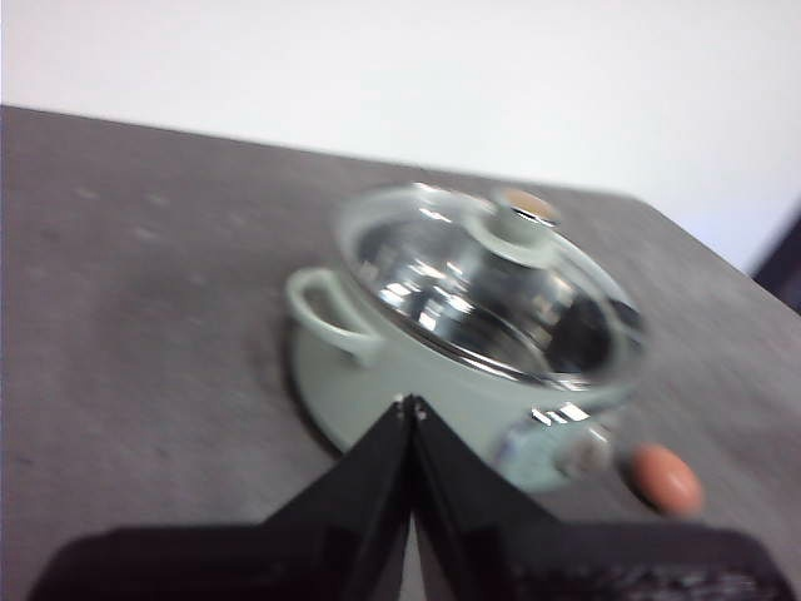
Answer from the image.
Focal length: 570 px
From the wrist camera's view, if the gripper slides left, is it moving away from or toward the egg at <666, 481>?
away from
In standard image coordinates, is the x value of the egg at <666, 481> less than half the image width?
no
